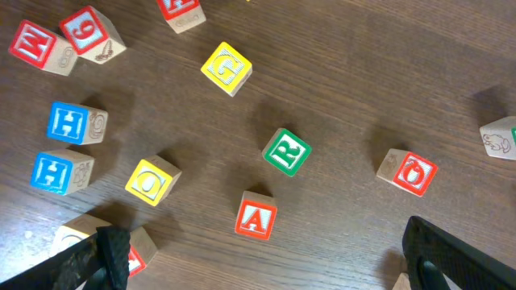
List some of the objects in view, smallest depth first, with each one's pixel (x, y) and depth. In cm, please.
1. red letter block: [33, 43], 21.0 cm
2. red letter block: [94, 38], 21.1 cm
3. yellow letter block: [226, 67], 21.1 cm
4. blue letter block: [68, 122], 21.3 cm
5. blue letter block: [51, 173], 21.6 cm
6. green letter block: [285, 151], 21.6 cm
7. yellow letter block: [154, 177], 21.8 cm
8. red letter block: [409, 171], 22.0 cm
9. red letter block: [257, 213], 22.1 cm
10. yellow letter block: [68, 234], 22.1 cm

